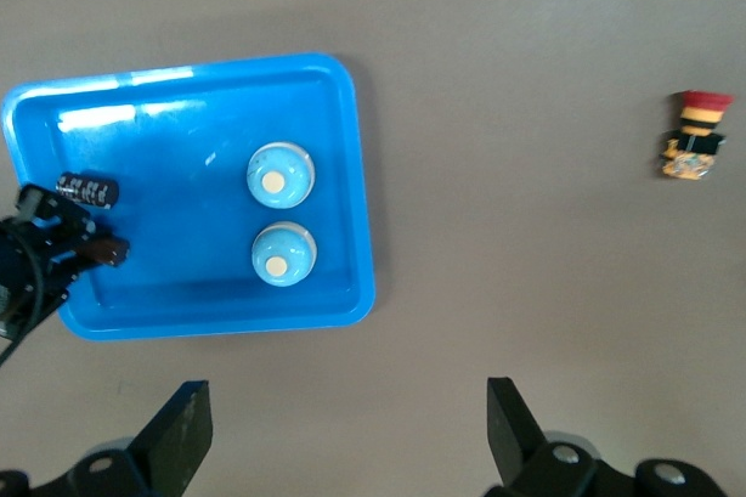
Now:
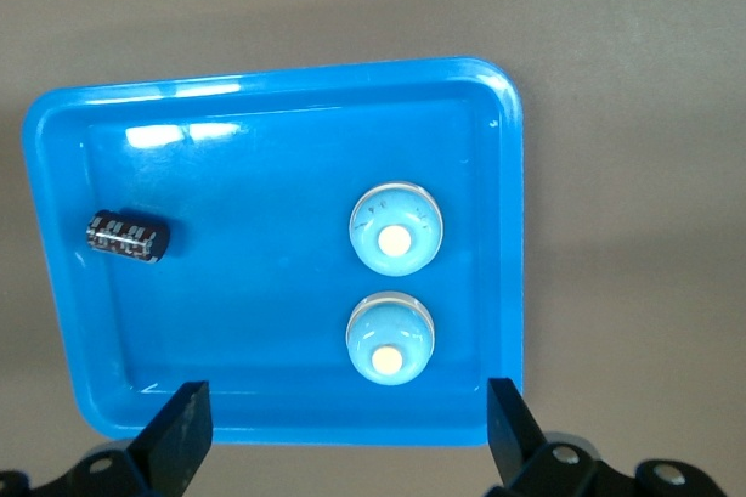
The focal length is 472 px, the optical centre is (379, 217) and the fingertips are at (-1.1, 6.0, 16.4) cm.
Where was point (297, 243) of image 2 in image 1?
[212, 190]
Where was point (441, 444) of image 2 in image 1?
[322, 324]
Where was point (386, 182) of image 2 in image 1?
[271, 142]
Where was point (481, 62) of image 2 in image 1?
[323, 57]
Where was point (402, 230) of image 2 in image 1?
[278, 175]
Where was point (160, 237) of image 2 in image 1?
[112, 190]
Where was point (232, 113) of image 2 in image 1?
[156, 98]
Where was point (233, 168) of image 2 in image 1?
[162, 137]
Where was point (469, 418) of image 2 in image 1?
[342, 306]
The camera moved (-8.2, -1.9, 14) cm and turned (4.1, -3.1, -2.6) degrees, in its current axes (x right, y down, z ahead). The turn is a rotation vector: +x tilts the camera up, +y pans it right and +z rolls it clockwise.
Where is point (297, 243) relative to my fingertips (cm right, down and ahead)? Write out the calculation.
In image 1: (212, 190)
Lens distortion: small
Corrected for the turn = (212, 190) rotated by (-4.1, 3.1, 2.6) degrees = (241, 217)
Parallax in x = 241 - 297 = -56 px
Pixels from centre = 241 - 379 = -138 px
Depth = (focal length · move right - pixels from centre · move ahead) / parallax = (472 · (-8.2) - (-138) · 14) / (-56) = (-3870.4 - (-1932)) / (-56) = -1938.4 / (-56) = 34.6 cm
Right of the camera = (x - centre x) · depth / focal length = (297 - 379) · 34.6 / 472 = -6.0 cm
Down from the camera = (y - centre y) · depth / focal length = (243 - 217) · 34.6 / 472 = 1.9 cm
From the fingertips = (right, down, depth) - fingertips = (-6.0, 1.9, 34.6) - (-1.1, 6.0, 16.4) = (-4.9, -4.1, 18.2) cm
Is that point where the fingertips would close? no
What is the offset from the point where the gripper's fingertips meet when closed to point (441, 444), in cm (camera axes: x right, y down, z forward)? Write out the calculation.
In image 1: (322, 324)
Lens distortion: small
Corrected for the turn = (322, 324) rotated by (-4.1, 3.1, 2.6) degrees = (341, 357)
Parallax in x = 341 - 441 = -100 px
Pixels from centre = 341 - 379 = -38 px
Depth = (focal length · move right - pixels from centre · move ahead) / parallax = (472 · (-8.2) - (-38) · 14) / (-100) = (-3870.4 - (-532)) / (-100) = -3338.4 / (-100) = 33.4 cm
Right of the camera = (x - centre x) · depth / focal length = (441 - 379) · 33.4 / 472 = 4.4 cm
Down from the camera = (y - centre y) · depth / focal length = (444 - 217) · 33.4 / 472 = 16.1 cm
From the fingertips = (right, down, depth) - fingertips = (4.4, 16.1, 33.4) - (-1.1, 6.0, 16.4) = (5.5, 10.1, 17.0) cm
Is that point where the fingertips would close? no
